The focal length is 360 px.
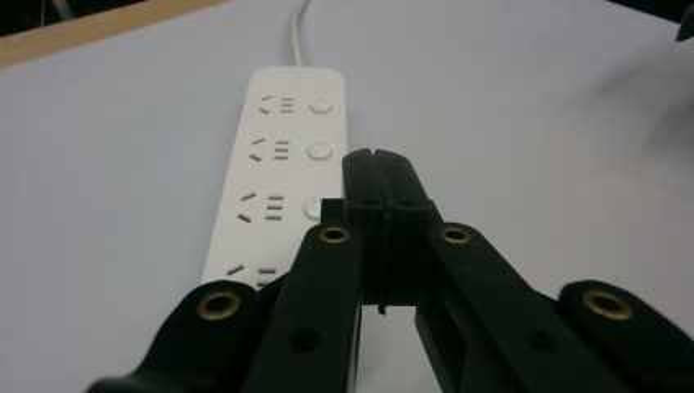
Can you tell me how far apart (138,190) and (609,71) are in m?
0.425

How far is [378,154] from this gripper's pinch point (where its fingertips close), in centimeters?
1.6

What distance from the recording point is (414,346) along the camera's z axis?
17.4cm

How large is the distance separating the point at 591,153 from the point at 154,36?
398mm

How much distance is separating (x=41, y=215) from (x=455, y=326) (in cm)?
24.6

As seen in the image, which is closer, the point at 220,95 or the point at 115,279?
the point at 115,279

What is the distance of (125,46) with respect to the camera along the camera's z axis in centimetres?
32.6

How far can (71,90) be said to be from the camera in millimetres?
281

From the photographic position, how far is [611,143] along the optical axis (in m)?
0.278

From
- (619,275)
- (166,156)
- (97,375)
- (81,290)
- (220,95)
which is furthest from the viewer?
(220,95)

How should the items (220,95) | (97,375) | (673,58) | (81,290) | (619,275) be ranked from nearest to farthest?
1. (97,375)
2. (81,290)
3. (619,275)
4. (220,95)
5. (673,58)

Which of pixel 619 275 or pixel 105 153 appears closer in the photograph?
pixel 619 275

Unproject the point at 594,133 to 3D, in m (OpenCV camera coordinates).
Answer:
(0.200, -0.051, 0.285)

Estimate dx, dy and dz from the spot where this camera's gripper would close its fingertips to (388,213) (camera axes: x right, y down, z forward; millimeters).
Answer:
(0, 2, -28)

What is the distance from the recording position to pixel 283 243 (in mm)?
172

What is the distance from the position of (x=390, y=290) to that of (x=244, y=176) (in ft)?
0.432

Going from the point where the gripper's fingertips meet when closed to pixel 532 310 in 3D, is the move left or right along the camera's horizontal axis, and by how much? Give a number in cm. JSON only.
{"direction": "right", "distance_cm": 2.0}

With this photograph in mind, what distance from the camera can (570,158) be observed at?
265 millimetres

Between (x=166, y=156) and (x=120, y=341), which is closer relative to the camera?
(x=120, y=341)

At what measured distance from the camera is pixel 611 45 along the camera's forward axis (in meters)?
0.381

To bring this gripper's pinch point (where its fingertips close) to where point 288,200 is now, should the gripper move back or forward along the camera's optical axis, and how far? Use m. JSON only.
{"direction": "forward", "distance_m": 0.076}

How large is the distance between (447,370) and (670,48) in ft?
1.619

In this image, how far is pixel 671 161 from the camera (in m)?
0.268

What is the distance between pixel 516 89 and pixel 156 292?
1.046 feet

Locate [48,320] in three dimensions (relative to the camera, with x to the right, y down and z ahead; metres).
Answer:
(-0.144, 0.059, 0.170)

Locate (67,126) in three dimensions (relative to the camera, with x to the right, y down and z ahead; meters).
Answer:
(-0.202, -0.051, 0.255)

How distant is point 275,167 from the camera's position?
202 mm
